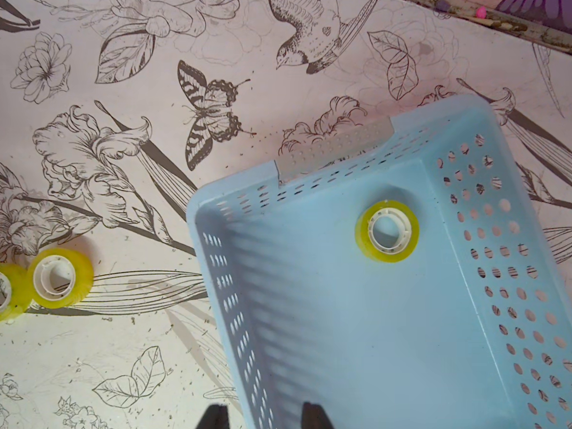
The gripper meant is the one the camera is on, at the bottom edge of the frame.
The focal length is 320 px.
can u tell if the yellow roll at (62, 268) is left or right of gripper
=> Left.
can u tell if the blue basket at (436, 350) is left or right of gripper
=> Right.
Could you estimate how far the yellow roll at (62, 268) is from the camera? A rough figure will do.
=> Approx. 292 mm.
